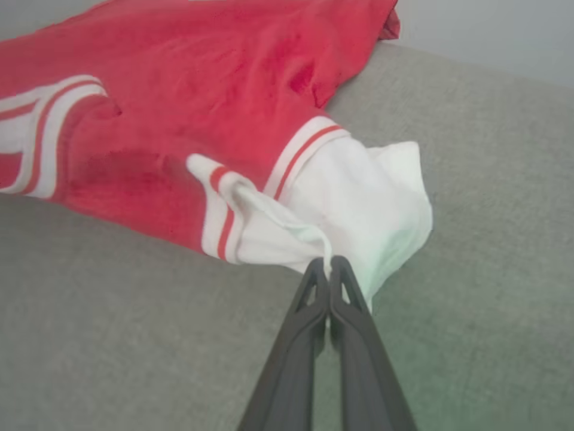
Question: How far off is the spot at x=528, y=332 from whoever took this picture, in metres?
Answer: 0.155 metres

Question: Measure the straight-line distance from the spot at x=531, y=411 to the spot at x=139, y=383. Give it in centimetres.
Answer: 22.2 centimetres

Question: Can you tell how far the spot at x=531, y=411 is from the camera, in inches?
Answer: 5.5 inches

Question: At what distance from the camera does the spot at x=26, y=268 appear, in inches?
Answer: 9.1 inches

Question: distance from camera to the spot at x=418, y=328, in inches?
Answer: 6.6 inches

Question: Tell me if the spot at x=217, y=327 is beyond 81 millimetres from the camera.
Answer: yes

